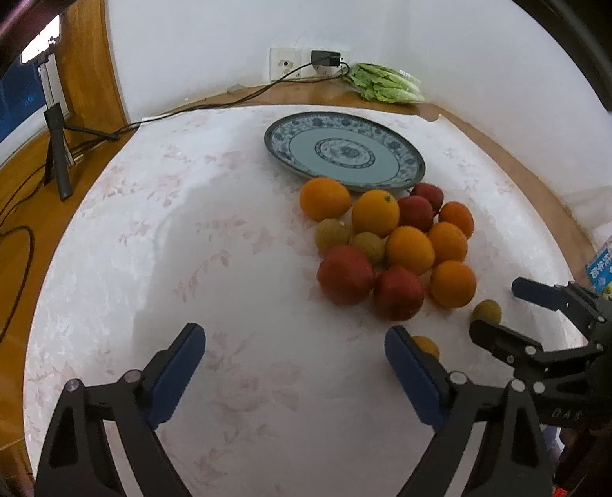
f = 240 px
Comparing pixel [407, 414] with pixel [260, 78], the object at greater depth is pixel [260, 78].
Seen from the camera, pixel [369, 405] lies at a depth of 11 centimetres.
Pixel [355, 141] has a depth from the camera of 27 centimetres.
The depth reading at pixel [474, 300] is 15 centimetres.
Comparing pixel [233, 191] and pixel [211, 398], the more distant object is pixel [233, 191].
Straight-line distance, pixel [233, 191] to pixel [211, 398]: 16 centimetres.
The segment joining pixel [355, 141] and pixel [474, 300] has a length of 22 centimetres.
